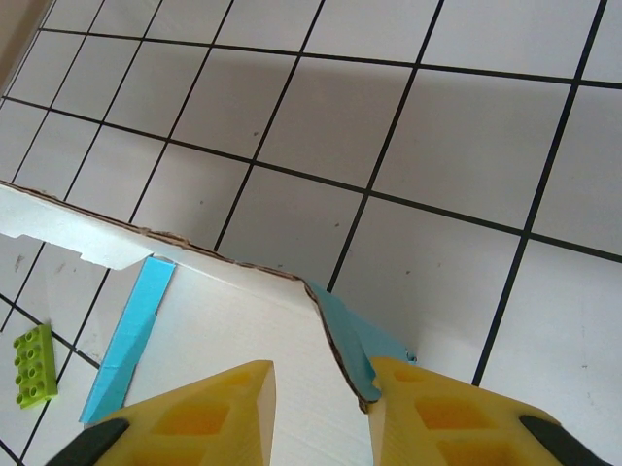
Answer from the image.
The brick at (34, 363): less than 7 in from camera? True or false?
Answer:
False
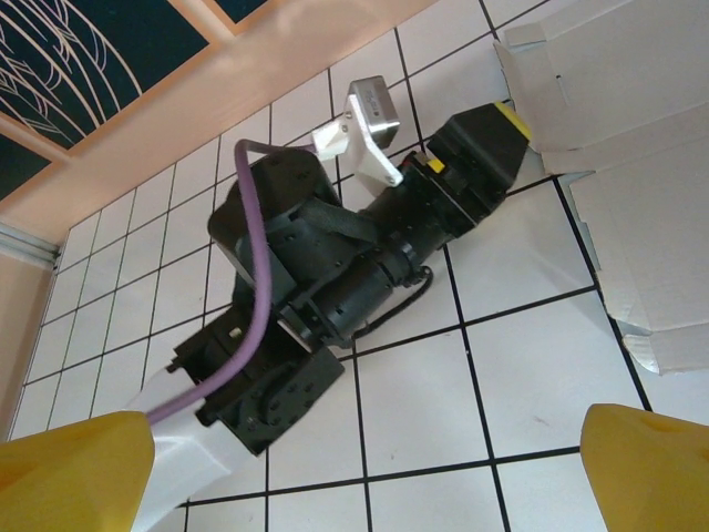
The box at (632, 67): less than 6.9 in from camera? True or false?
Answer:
False
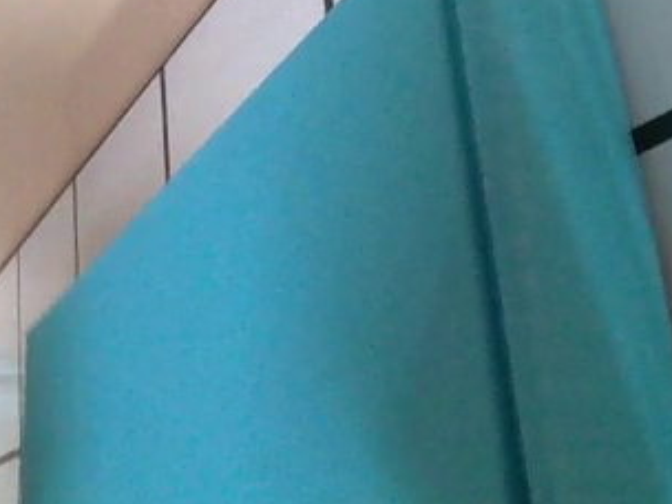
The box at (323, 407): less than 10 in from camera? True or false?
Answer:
True
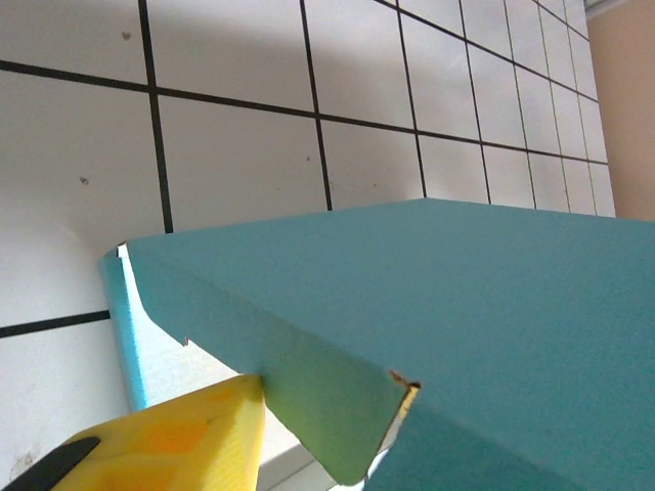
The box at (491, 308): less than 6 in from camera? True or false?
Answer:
True
